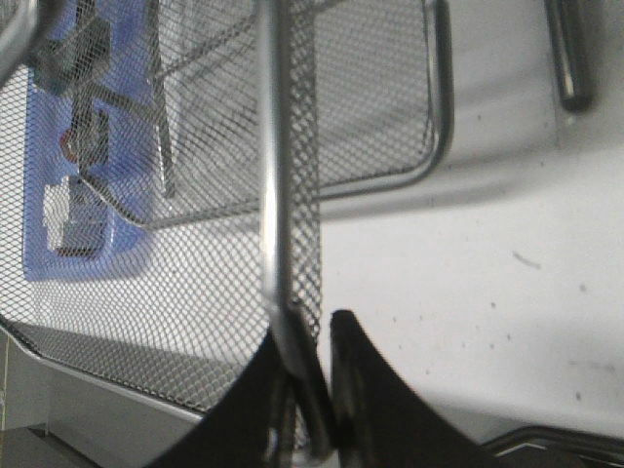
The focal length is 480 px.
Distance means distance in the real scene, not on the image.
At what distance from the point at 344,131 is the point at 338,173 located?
0.02 metres

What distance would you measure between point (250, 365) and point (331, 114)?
164mm

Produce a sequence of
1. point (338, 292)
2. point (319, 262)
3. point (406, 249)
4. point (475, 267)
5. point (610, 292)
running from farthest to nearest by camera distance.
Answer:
point (338, 292) → point (406, 249) → point (475, 267) → point (610, 292) → point (319, 262)

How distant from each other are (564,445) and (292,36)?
154 millimetres

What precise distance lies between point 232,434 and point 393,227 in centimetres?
14.9

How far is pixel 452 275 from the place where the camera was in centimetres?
18.7

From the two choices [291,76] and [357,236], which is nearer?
[291,76]

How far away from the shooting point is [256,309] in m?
0.24

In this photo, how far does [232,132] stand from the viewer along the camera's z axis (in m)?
0.26

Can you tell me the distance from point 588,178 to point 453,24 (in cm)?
7.9

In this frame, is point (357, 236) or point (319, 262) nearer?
point (319, 262)

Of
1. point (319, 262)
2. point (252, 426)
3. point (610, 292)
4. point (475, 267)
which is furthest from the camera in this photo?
point (475, 267)

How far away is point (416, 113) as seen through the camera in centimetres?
20.0

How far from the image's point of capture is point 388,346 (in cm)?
20.6

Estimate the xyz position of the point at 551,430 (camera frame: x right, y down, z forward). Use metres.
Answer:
(0.081, 0.069, 0.162)

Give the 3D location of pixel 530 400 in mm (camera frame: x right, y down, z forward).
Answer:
(76, 61, 166)

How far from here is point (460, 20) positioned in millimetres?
188

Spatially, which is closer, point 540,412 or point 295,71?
point 295,71

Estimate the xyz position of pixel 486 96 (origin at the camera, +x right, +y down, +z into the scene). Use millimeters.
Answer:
(66, -47, 180)

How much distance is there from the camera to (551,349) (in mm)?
162

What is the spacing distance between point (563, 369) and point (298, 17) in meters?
0.14

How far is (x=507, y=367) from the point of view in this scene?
17.2 centimetres

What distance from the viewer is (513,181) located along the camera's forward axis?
17.2cm
